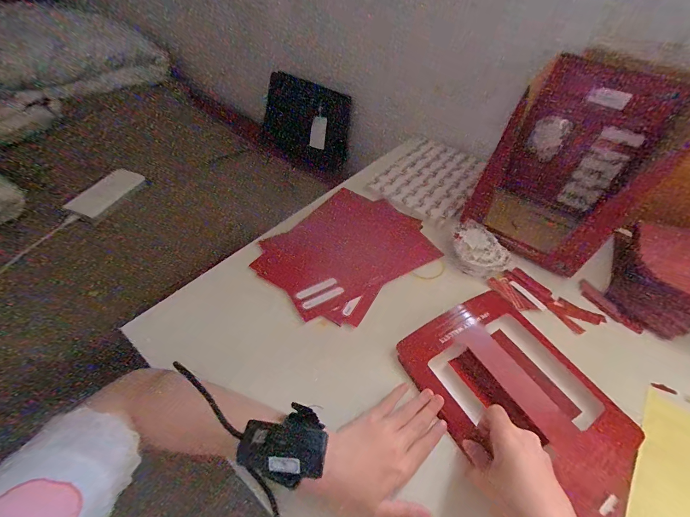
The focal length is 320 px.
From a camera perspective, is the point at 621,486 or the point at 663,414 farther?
the point at 663,414

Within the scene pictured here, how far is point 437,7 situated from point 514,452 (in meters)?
0.696

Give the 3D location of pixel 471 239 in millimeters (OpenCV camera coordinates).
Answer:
(206, -30, 516)

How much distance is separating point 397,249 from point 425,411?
25.2cm

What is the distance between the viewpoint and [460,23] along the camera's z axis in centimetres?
60.4

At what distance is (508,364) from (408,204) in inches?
12.60

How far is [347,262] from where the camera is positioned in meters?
0.503

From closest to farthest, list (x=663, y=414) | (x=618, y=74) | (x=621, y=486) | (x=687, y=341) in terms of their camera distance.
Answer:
(x=621, y=486) → (x=663, y=414) → (x=687, y=341) → (x=618, y=74)

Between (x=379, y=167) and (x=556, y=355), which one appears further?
(x=379, y=167)

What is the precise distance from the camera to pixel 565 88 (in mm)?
549

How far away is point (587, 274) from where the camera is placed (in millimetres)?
518

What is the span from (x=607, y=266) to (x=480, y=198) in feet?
0.753

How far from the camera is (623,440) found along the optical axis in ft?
1.151

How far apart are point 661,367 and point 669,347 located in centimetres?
4.7

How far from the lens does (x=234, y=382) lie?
376mm

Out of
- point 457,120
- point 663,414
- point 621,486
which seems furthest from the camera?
point 457,120

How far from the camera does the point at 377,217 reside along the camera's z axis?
571mm

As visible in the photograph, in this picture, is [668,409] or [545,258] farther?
[545,258]

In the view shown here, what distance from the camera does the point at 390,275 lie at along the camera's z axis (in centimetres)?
48.6

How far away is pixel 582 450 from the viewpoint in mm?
344

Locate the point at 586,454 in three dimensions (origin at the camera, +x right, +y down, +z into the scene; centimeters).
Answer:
(26.1, 21.2, 34.2)

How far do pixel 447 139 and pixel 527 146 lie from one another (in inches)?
7.47

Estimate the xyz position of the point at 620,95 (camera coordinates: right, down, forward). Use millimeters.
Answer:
(454, -268, 521)
